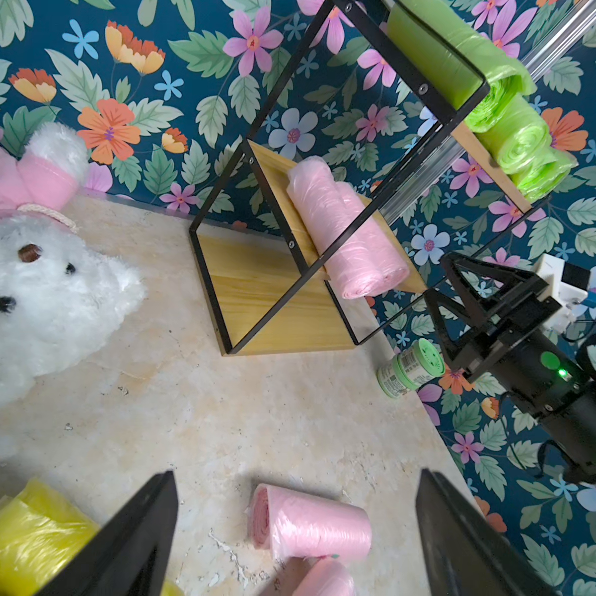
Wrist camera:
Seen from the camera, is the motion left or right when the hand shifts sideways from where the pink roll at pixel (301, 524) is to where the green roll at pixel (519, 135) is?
right
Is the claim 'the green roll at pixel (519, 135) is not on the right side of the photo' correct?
no
